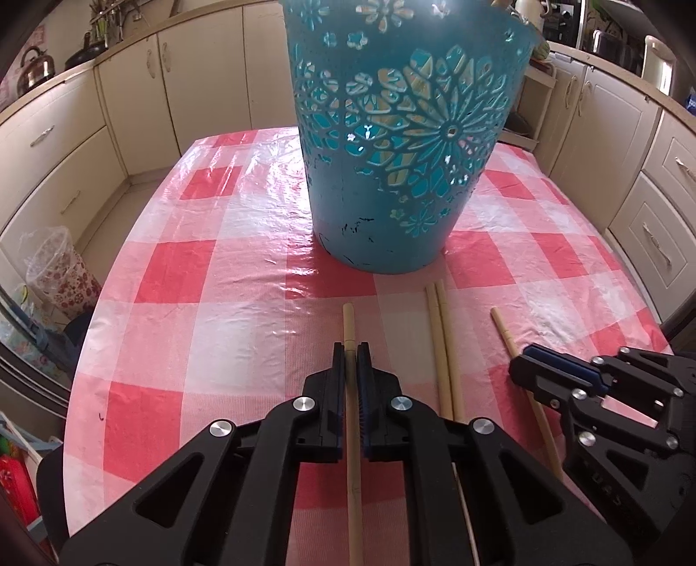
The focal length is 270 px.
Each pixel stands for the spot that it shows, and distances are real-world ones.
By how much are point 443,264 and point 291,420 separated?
14.8 centimetres

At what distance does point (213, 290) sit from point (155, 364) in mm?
60

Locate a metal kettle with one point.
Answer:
(37, 65)

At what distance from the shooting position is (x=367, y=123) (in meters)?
0.092

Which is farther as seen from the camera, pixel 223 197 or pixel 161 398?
pixel 223 197

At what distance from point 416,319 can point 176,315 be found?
145 millimetres

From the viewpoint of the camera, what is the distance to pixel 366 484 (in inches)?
3.68

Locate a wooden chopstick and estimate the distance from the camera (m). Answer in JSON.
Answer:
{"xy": [349, 322], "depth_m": 0.141}

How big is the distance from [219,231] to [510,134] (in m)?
0.977

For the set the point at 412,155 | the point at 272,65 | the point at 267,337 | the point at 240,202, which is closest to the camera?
the point at 412,155

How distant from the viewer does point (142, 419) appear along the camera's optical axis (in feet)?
0.318

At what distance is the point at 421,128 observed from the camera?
0.089 metres

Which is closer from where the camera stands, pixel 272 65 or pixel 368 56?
pixel 368 56

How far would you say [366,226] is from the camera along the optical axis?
0.460 ft

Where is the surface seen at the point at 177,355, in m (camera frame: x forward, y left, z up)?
(0.124, 0.094, -0.040)

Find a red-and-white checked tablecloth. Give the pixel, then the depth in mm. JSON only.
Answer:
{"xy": [209, 270], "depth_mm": 163}

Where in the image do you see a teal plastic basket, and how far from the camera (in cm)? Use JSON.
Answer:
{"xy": [392, 144], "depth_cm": 9.7}

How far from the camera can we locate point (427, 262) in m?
0.173

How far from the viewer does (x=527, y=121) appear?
2.425ft

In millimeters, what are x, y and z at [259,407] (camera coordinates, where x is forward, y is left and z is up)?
(114, 41, -60)

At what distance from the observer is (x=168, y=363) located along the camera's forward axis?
0.395 ft
